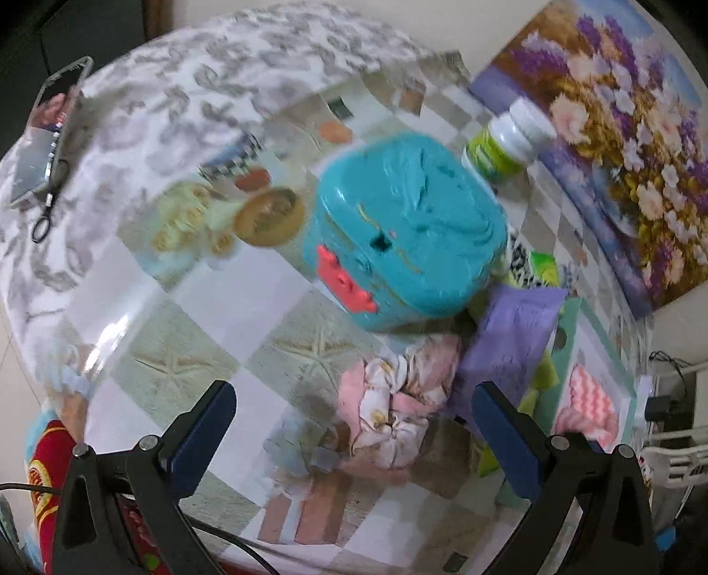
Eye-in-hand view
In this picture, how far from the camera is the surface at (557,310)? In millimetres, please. 130 mm.
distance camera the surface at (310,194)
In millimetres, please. 195 mm.
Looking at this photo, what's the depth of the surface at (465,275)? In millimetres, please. 107 mm.
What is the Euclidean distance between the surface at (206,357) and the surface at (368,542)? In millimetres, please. 166 mm.
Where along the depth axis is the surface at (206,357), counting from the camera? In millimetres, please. 143 mm.
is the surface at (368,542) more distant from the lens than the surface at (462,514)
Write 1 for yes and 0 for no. 0
